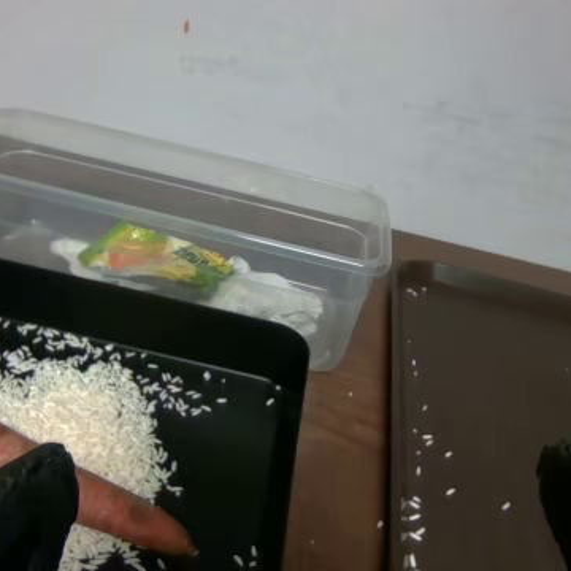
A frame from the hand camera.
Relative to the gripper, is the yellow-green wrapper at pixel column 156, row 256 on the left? yes
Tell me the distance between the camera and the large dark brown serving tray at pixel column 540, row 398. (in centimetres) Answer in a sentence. It's about 39.3 cm away.
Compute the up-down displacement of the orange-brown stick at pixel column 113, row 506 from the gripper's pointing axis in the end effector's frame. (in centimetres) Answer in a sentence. Move 11.9 cm down.
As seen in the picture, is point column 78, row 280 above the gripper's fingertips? Yes.
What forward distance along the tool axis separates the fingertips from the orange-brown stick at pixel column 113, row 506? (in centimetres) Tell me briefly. 9.3 cm more.
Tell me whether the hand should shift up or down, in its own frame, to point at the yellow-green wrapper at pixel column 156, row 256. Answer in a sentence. Shift down.
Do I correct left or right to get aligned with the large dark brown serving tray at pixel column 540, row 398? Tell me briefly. Right, no doubt.
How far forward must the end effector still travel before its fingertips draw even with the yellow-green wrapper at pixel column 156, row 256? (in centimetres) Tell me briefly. 23.1 cm in the pointing direction.
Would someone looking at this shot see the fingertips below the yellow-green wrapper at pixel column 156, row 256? Yes.
